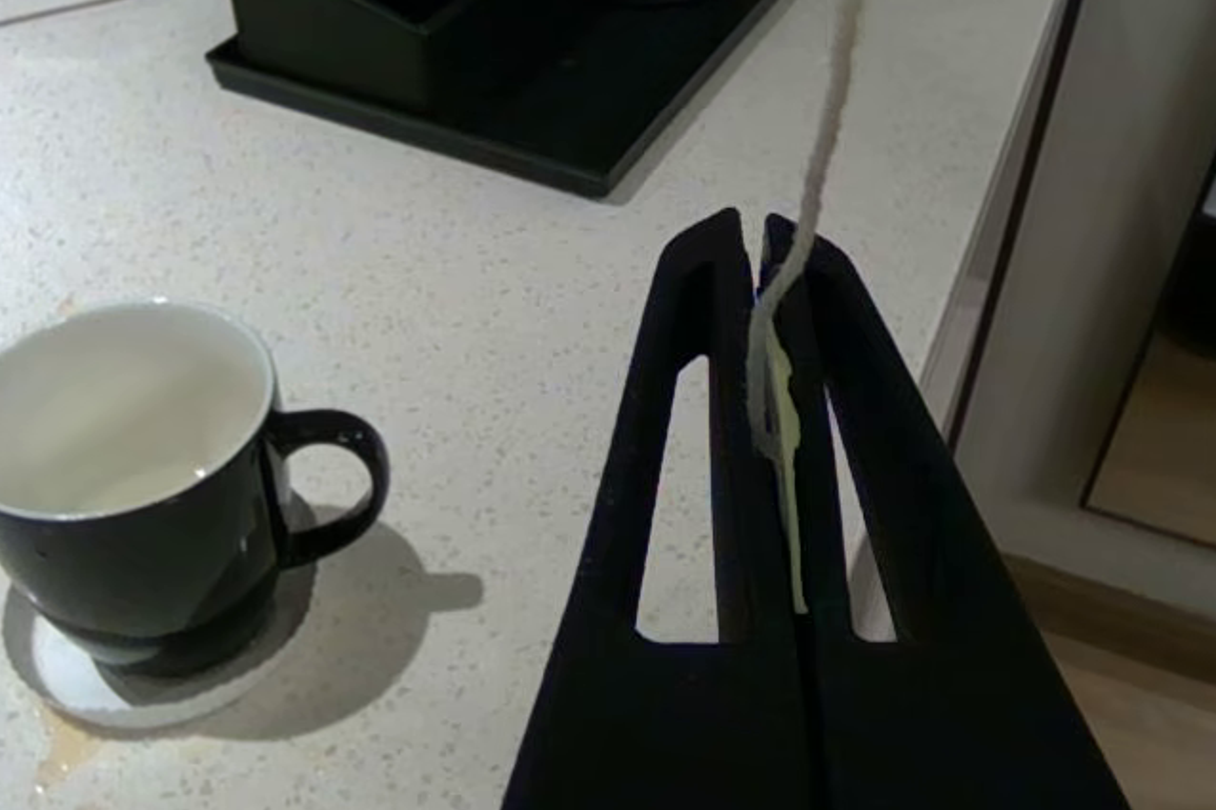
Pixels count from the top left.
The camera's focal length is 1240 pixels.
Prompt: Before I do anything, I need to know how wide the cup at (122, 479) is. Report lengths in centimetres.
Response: 9.4

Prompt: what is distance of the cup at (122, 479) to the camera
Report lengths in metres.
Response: 0.349

